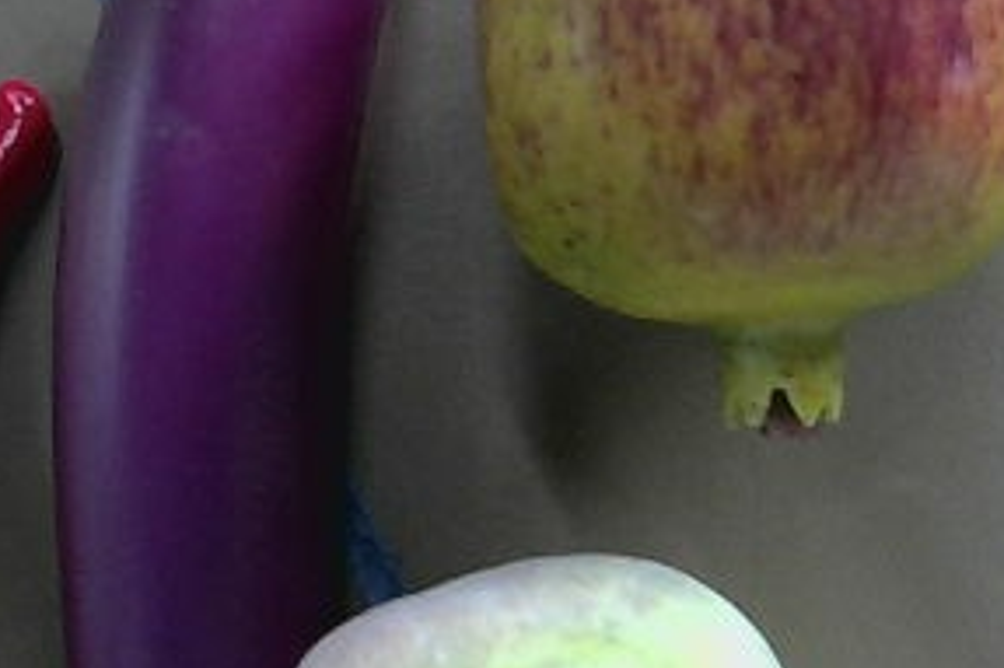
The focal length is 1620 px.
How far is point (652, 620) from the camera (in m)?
0.195
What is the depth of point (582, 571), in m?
0.204
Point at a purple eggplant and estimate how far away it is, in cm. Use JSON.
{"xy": [218, 124], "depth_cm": 22.7}
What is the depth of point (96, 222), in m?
0.234
